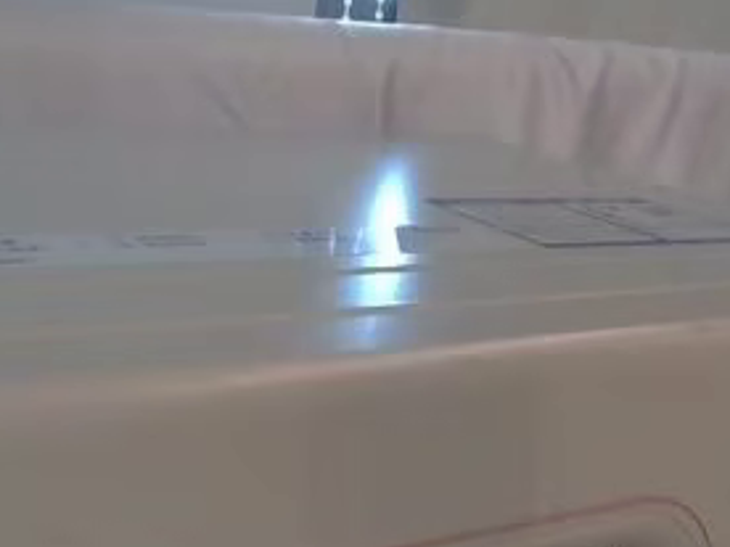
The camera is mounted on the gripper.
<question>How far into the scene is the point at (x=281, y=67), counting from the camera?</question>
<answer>0.515 m</answer>
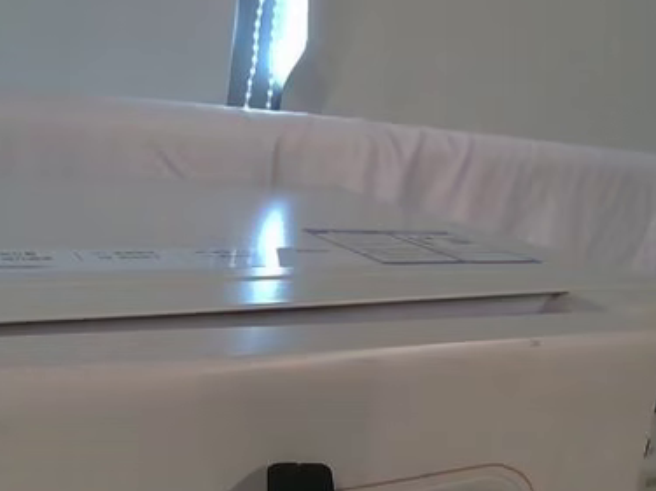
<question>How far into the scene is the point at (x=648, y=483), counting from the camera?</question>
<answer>0.304 m</answer>
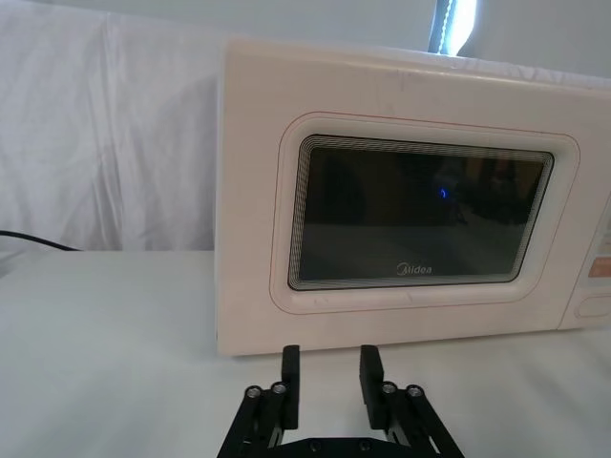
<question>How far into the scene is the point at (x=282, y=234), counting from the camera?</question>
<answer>0.280 m</answer>
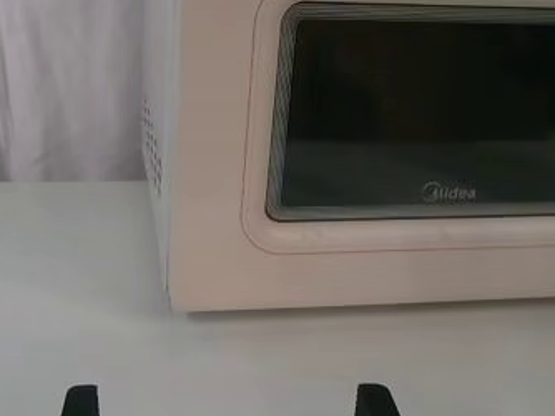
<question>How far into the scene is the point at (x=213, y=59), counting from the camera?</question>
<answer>0.329 m</answer>
